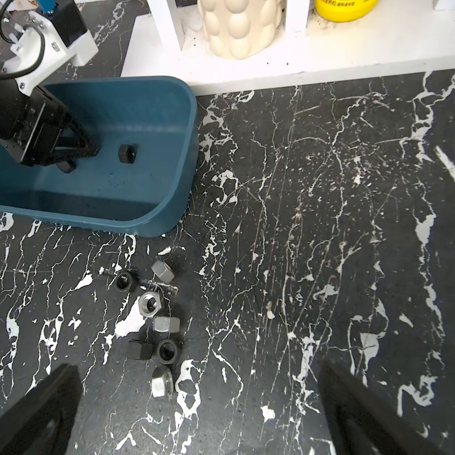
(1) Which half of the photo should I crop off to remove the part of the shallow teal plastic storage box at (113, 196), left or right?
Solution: left
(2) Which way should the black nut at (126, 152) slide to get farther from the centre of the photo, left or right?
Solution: left
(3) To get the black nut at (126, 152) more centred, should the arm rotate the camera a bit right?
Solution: no
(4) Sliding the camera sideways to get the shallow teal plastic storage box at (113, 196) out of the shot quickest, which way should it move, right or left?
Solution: right
